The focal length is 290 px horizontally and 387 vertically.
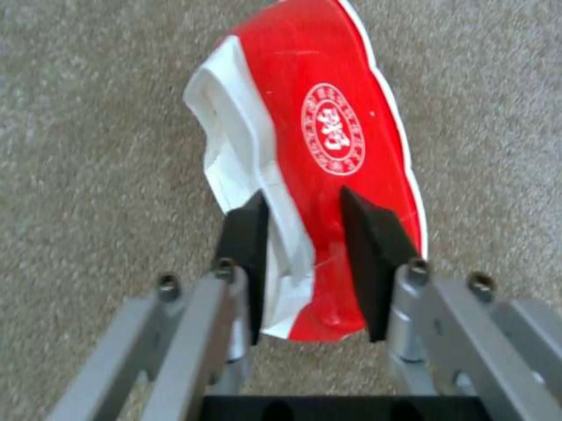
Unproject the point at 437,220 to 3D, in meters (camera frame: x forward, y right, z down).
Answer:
(0.256, 0.140, 0.007)

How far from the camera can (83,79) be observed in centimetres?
22.9

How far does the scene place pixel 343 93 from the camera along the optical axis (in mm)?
143

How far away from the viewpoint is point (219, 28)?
0.251 m

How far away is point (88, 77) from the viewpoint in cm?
23.0

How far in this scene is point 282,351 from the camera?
0.811 feet

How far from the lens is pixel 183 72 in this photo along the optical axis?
238mm

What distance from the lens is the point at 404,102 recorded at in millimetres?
257

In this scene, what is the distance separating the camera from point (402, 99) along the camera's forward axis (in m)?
0.257

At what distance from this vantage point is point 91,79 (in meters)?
0.230
